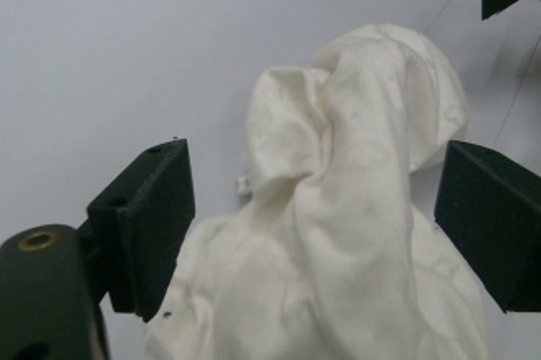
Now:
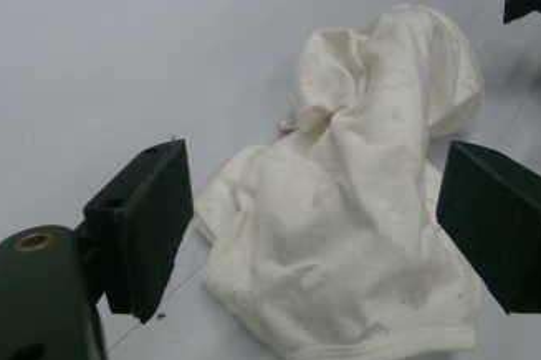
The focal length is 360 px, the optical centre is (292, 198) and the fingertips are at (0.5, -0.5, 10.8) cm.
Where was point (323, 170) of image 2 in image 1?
[290, 263]
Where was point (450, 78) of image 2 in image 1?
[431, 115]
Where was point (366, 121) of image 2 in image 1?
[335, 197]
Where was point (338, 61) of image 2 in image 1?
[295, 111]
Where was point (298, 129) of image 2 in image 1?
[257, 199]
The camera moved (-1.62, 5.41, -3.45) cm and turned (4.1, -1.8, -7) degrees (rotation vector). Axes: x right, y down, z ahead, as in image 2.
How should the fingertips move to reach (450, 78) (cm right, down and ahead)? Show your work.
Same point in image 1: (431, 115)
Lens distortion: small
Without the rotation = (431, 115) rotated by (-4.1, 1.8, 7) degrees = (450, 159)
Disparity in y = 159 - 78 = 81 px
Pixels from centre = 159 - 198 = -39 px
Depth = (focal length * move down - pixels from centre * move ahead) / disparity = (360 * 5.41 - (-39) * (-3.45)) / 81 = (1947.6 - 134.55) / 81 = 1813.05 / 81 = 22.4 cm
Right of the camera = (x - centre x) * depth / focal length = (450 - 292) * 22.4 / 360 = 9.8 cm
Down from the camera = (y - centre y) * depth / focal length = (78 - 198) * 22.4 / 360 = -7.5 cm
Offset = (right, down, depth) - fingertips = (9.8, -7.5, 22.4) - (0.5, -0.5, 10.8) = (9.3, -7.0, 11.6) cm
Between the fingers? no
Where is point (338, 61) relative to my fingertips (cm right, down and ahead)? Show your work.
Same point in image 1: (295, 111)
Lens distortion: small
Without the rotation = (295, 111) rotated by (-4.1, 1.8, 7) degrees = (315, 139)
Disparity in y = 139 - 61 = 78 px
Pixels from centre = 139 - 198 = -59 px
Depth = (focal length * move down - pixels from centre * move ahead) / disparity = (360 * 5.41 - (-59) * (-3.45)) / 78 = (1947.6 - 203.55) / 78 = 1744.05 / 78 = 22.4 cm
Right of the camera = (x - centre x) * depth / focal length = (338 - 292) * 22.4 / 360 = 2.9 cm
Down from the camera = (y - centre y) * depth / focal length = (61 - 198) * 22.4 / 360 = -8.5 cm
Offset = (right, down, depth) - fingertips = (2.9, -8.5, 22.4) - (0.5, -0.5, 10.8) = (2.4, -8.0, 11.6) cm
Between the fingers? no
